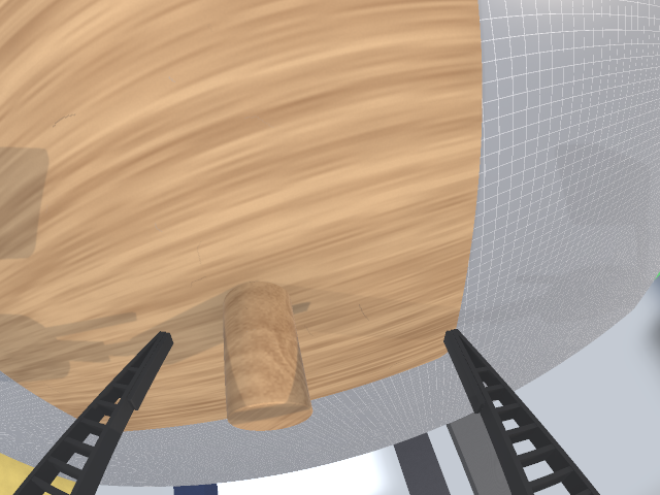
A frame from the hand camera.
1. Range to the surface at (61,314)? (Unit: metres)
0.12 metres.
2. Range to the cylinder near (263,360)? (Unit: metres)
0.11 metres.
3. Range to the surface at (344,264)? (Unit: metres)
0.14 metres.
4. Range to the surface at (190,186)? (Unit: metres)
0.10 metres.
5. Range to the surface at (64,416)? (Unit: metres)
0.20 metres.
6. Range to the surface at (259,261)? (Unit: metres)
0.13 metres.
